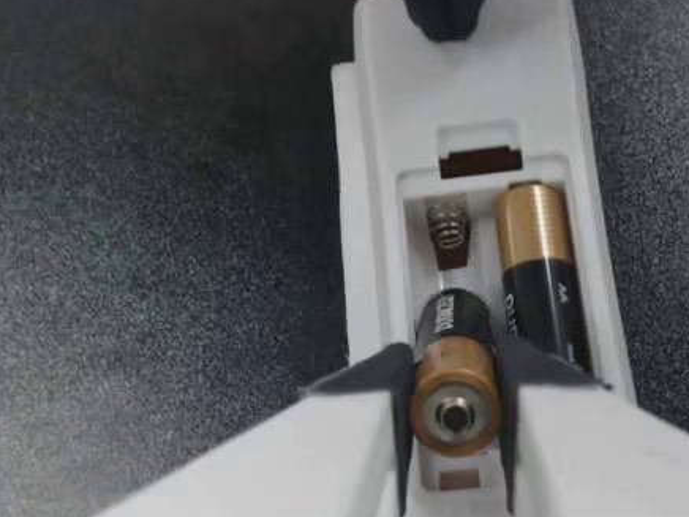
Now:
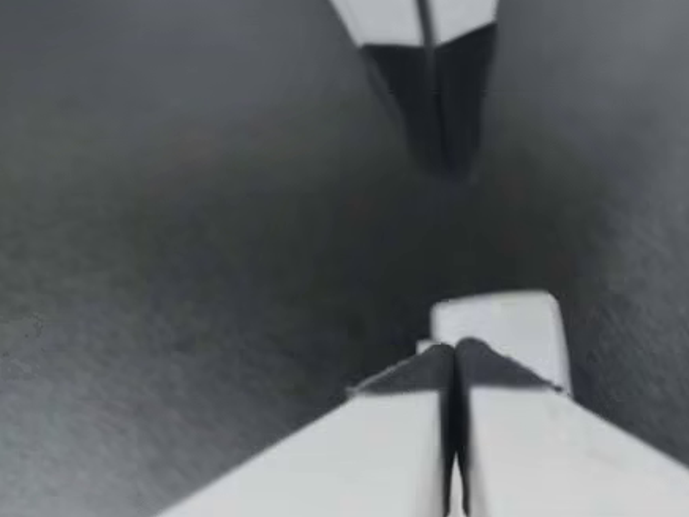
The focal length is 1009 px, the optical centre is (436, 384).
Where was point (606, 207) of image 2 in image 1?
out of view
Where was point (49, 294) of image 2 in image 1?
out of view
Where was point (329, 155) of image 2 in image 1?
out of view
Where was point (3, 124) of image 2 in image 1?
out of view
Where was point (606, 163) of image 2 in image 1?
out of view
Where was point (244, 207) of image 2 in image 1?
out of view
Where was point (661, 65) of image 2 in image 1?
out of view
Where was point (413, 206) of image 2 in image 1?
out of view
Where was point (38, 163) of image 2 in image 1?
out of view
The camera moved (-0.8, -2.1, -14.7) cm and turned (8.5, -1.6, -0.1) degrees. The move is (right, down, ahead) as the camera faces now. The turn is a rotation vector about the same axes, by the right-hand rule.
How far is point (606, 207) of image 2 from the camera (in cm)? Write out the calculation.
Match in image 1: out of view, so can't triangulate
Depth ≈ 40.6 cm
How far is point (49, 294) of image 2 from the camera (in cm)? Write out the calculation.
Match in image 1: out of view, so can't triangulate
Depth ≈ 41.1 cm
